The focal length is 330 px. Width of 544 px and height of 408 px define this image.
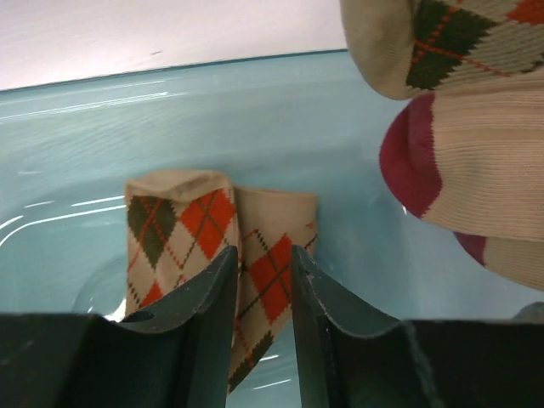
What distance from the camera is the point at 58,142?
0.22 m

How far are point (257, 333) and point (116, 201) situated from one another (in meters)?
0.13

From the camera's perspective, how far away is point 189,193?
0.21 meters

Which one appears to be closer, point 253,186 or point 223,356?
point 223,356

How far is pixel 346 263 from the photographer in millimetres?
233

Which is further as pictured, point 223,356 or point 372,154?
point 372,154

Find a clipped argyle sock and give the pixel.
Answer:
(459,43)

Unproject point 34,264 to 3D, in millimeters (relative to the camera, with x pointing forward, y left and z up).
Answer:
(215, 155, -38)

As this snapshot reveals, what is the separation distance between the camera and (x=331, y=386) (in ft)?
0.20

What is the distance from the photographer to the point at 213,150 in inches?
9.10

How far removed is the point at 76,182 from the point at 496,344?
0.24 metres

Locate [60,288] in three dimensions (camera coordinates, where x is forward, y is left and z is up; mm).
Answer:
(215, 138, -53)

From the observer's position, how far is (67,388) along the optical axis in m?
0.03

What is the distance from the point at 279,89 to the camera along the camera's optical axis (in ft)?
0.79

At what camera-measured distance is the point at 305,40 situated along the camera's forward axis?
24.5cm

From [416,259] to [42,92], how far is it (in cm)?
28.5

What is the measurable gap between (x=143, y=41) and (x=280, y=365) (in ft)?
0.80

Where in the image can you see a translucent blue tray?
(256, 111)

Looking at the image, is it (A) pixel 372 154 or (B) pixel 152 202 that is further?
(A) pixel 372 154
